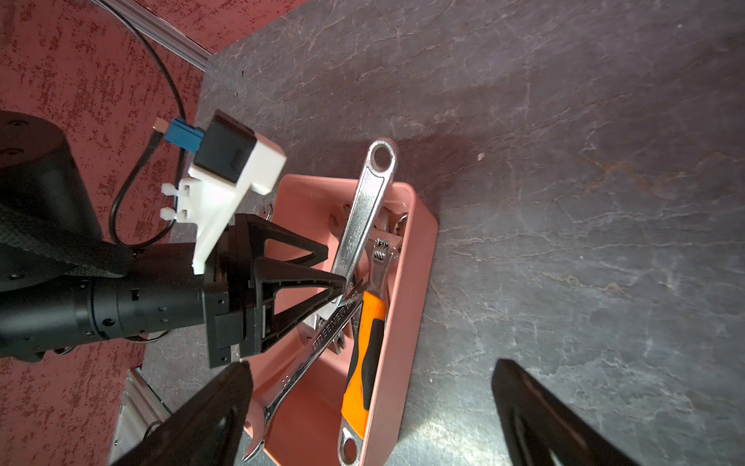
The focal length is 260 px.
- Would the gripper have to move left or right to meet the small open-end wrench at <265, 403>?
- Left.
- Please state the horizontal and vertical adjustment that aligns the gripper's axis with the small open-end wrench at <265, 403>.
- The gripper should go 3.8 in to the left and 6.1 in down.
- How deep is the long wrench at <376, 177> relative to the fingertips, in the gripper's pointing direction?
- About 4.4 in, forward only.
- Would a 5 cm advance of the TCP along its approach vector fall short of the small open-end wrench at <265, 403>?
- yes
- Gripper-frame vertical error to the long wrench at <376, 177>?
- The gripper's vertical error to the long wrench at <376, 177>, expressed in its own frame, is 1.5 in up.
